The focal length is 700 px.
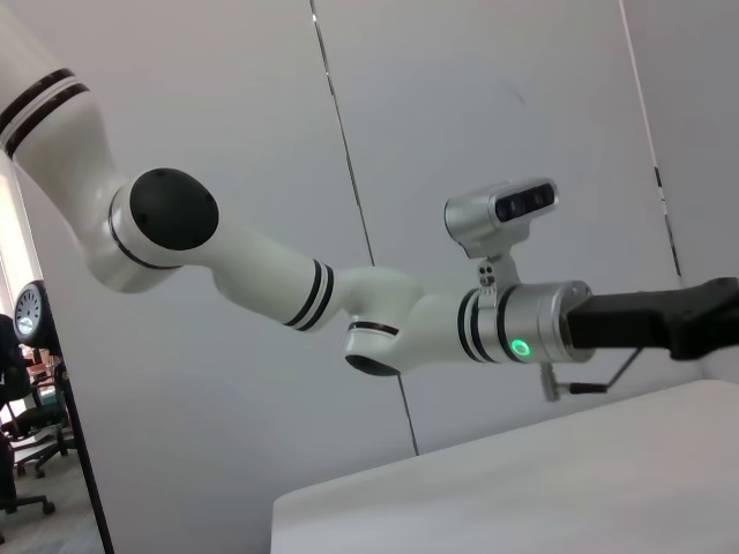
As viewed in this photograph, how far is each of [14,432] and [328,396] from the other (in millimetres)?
2473

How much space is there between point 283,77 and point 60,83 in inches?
16.59

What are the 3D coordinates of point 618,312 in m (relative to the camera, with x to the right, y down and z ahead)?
(0.155, 0.022, 0.450)

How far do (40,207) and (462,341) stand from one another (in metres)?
0.57

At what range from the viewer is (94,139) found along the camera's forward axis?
18.89 inches

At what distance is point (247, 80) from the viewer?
85.3 centimetres

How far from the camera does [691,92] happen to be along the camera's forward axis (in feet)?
2.74

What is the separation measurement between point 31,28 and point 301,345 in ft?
1.60

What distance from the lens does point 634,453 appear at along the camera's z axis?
73.8 cm

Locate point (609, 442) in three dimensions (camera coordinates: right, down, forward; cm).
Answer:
(25.8, 18.3, 78.5)

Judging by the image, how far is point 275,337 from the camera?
2.889 feet

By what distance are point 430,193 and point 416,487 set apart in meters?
0.36

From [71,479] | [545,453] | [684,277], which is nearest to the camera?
[545,453]

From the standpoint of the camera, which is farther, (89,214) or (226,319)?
(226,319)

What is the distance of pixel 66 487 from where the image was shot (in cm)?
274.6

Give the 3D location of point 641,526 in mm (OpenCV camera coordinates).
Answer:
(214, 201, 572)

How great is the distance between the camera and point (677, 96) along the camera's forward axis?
86.2 cm

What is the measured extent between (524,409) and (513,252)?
0.21 meters

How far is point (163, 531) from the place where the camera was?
86.5cm

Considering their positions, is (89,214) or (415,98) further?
(415,98)

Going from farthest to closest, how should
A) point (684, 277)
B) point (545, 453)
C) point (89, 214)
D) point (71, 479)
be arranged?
1. point (71, 479)
2. point (684, 277)
3. point (545, 453)
4. point (89, 214)

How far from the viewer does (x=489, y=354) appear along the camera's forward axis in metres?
0.52

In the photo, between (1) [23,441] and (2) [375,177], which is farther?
(1) [23,441]
